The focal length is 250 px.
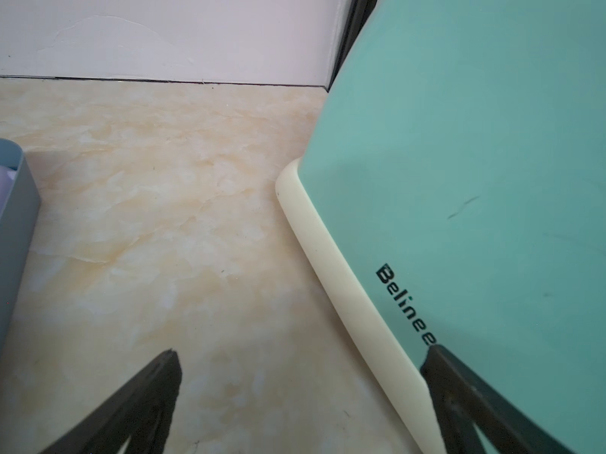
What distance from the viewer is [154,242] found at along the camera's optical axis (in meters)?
0.208

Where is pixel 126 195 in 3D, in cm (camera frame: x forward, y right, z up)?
(23.0, -15.9, 2.7)

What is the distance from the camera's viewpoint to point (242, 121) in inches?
13.35

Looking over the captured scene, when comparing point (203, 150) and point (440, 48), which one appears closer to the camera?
point (440, 48)

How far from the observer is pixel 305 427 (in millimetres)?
156

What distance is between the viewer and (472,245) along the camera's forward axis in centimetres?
10.8

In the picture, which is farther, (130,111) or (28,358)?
(130,111)

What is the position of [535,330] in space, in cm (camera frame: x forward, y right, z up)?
(9.7, 8.8, -3.6)

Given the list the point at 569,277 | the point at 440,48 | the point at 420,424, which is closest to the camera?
the point at 569,277

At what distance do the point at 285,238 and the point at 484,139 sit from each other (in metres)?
0.169

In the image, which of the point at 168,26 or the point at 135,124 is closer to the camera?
the point at 135,124

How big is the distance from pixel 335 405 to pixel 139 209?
0.213 meters

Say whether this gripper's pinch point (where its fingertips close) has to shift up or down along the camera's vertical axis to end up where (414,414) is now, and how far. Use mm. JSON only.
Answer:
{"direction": "down", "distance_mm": 49}

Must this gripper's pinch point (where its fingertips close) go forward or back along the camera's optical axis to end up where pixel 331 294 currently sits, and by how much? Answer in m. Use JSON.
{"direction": "forward", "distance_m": 0.080}

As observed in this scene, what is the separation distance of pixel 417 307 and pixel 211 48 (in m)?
0.450

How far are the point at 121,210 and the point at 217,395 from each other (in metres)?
0.163

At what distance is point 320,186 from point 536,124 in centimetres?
11.6

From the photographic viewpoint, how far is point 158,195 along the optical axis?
236mm

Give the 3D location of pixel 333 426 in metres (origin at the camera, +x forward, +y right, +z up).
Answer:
(0.160, 0.019, -0.114)

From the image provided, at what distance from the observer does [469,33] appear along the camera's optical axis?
10.0 cm

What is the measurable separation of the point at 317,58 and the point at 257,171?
1.046 feet

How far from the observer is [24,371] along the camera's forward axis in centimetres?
14.5

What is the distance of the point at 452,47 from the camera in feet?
0.344

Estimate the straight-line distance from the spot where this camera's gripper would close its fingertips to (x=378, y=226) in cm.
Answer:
8.0

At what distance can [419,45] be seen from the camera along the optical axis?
0.115 m

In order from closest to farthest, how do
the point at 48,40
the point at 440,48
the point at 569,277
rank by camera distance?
the point at 569,277 → the point at 440,48 → the point at 48,40

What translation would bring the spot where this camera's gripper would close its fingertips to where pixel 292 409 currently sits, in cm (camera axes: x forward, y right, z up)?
(6.4, -0.8, -5.7)
